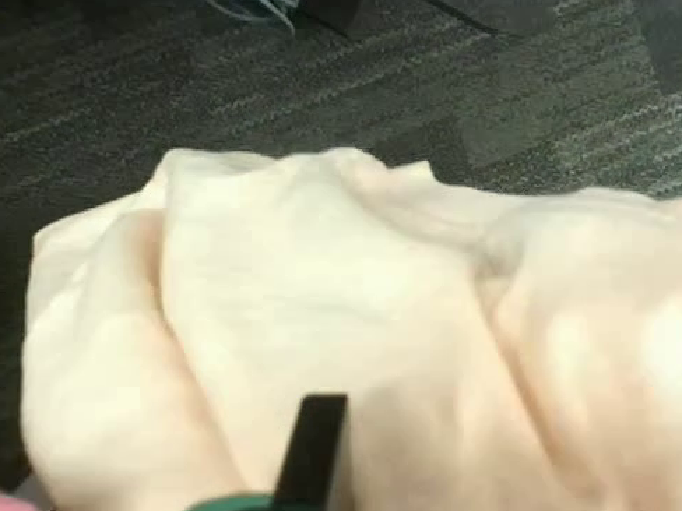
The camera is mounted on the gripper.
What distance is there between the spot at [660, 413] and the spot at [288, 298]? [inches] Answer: Approximately 2.8 in.
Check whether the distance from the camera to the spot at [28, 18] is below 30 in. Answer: no
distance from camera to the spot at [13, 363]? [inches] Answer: Roughly 48.0 in.
